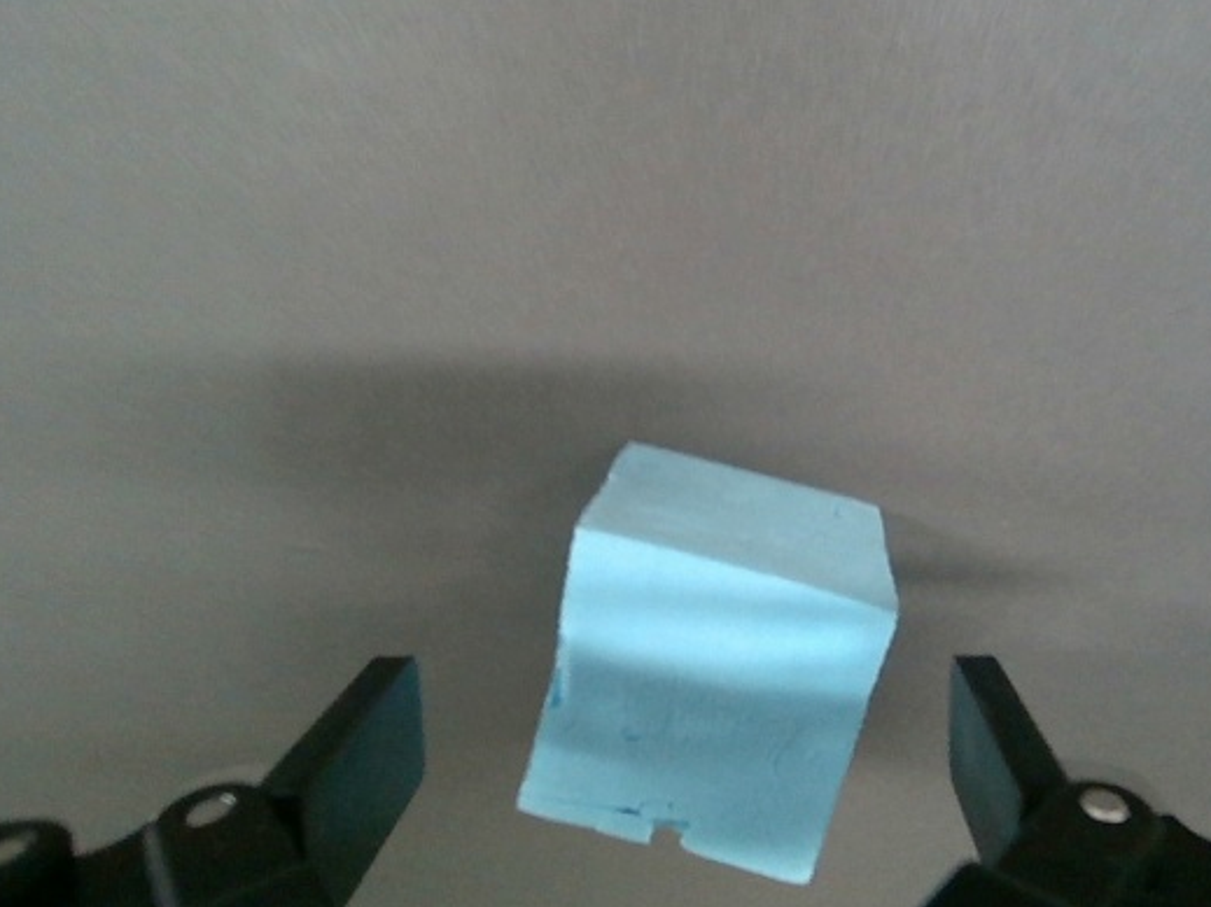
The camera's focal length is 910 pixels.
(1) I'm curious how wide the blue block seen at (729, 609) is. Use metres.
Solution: The blue block seen at (729, 609): about 0.056 m.
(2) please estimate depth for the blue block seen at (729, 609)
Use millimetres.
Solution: The camera is 158 mm from the blue block seen at (729, 609).
